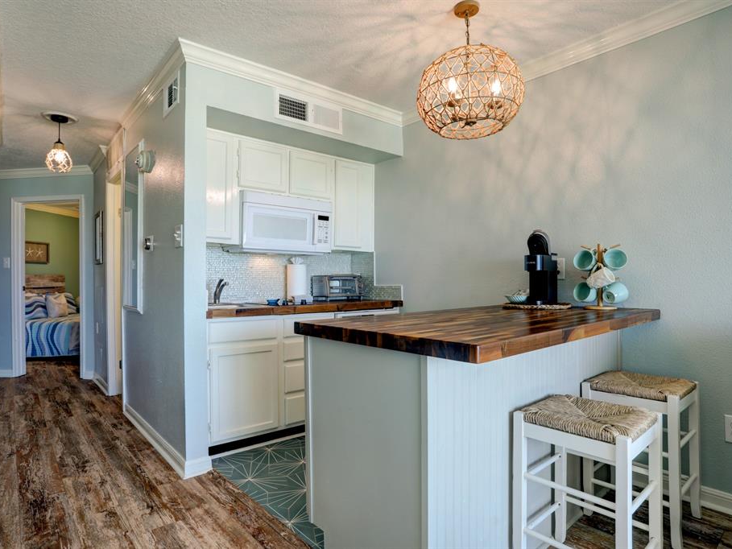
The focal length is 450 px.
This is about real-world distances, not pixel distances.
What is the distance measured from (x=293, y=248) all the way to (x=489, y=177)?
1.45m

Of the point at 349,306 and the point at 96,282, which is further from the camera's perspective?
the point at 96,282

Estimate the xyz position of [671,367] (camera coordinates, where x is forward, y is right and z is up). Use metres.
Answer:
(2.26, 1.49, -0.45)

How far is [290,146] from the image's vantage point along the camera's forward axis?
132 inches

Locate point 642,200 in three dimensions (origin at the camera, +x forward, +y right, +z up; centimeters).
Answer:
(232, 139, 37)

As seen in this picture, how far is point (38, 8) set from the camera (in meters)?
2.05

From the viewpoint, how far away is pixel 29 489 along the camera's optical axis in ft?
7.53

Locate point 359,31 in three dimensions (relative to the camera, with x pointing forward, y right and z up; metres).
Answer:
(2.33, -0.03, 1.24)

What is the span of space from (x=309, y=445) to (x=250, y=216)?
178cm

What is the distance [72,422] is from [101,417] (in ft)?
0.64

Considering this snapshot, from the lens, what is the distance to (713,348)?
6.98 ft

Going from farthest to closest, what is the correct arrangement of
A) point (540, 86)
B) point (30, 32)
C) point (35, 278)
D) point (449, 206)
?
point (35, 278) > point (449, 206) > point (540, 86) > point (30, 32)

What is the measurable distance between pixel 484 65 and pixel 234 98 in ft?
4.88

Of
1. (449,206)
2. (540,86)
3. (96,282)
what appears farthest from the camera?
(96,282)

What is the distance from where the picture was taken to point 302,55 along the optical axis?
2591mm

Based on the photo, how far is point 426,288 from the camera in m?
3.41

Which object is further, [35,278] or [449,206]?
[35,278]

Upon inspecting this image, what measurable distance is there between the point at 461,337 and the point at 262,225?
2.22 m

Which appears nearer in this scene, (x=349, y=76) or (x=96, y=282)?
(x=349, y=76)

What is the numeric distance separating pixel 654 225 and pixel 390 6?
1659 millimetres

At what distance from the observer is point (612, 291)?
229 centimetres

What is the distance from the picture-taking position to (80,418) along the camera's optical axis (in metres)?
3.44

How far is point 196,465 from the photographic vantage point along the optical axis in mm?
2472
